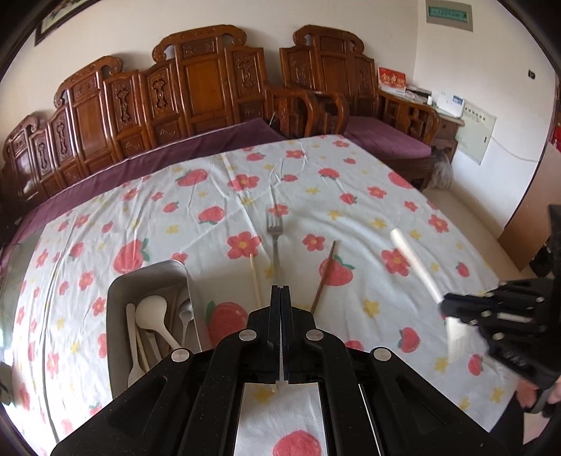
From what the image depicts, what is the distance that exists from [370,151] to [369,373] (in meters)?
0.90

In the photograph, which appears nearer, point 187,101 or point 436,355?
point 436,355

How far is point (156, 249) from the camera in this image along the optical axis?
32.6 centimetres

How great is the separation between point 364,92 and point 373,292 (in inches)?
57.58

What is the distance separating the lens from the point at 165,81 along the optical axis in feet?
2.60

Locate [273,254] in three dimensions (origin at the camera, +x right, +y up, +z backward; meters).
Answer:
(-0.010, -0.023, -0.319)

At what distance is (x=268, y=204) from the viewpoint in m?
0.40

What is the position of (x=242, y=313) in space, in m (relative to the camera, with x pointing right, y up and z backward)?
(-0.047, -0.093, -0.255)

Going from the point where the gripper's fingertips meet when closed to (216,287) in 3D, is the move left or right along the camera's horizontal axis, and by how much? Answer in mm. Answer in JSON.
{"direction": "left", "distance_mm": 87}

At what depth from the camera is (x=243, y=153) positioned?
0.55 meters

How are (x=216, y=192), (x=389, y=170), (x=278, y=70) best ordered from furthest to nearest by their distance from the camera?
1. (x=278, y=70)
2. (x=389, y=170)
3. (x=216, y=192)

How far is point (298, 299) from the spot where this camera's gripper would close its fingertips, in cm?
14.6

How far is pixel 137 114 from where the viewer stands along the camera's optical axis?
0.82 m

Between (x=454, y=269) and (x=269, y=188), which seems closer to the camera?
(x=454, y=269)

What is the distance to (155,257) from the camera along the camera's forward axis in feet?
1.03

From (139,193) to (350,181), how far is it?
50.5 cm

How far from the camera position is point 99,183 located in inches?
29.29

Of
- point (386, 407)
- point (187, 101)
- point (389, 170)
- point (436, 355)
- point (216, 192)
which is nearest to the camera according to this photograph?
point (386, 407)

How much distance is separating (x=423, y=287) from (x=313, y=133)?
636mm

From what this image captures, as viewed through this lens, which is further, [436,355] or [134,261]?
[134,261]

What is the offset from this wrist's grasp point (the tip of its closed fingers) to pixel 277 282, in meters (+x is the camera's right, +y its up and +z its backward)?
(-0.003, -0.024, -0.156)

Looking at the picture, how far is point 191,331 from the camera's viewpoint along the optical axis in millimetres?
235

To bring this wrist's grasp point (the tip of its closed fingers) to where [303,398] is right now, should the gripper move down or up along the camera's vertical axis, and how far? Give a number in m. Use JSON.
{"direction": "down", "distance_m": 0.135}

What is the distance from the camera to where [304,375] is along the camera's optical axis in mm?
65

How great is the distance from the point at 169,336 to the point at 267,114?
1.17 metres

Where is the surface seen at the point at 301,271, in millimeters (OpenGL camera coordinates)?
(30, -46, -296)

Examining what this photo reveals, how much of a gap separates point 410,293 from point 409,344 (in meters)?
0.08
